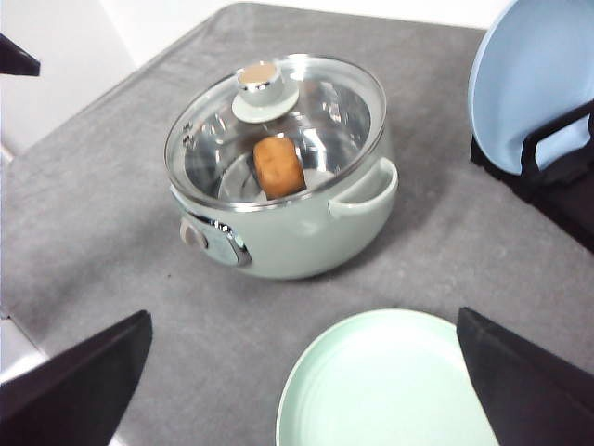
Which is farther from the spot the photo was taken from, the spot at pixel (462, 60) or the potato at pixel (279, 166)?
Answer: The spot at pixel (462, 60), I'd say.
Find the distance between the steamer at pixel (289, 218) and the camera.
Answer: It's about 37.9 centimeters away.
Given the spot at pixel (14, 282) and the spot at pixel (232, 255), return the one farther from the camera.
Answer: The spot at pixel (14, 282) is the more distant one.
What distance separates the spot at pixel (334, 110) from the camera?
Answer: The depth is 50.0 centimeters.
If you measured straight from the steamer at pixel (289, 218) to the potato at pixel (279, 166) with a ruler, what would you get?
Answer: ~10.1 centimeters
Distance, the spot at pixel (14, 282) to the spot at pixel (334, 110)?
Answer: Looks like 48.9 centimeters.
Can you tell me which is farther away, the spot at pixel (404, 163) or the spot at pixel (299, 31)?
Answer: I think the spot at pixel (299, 31).
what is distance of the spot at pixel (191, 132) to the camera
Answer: I'd estimate 48.1 centimeters.
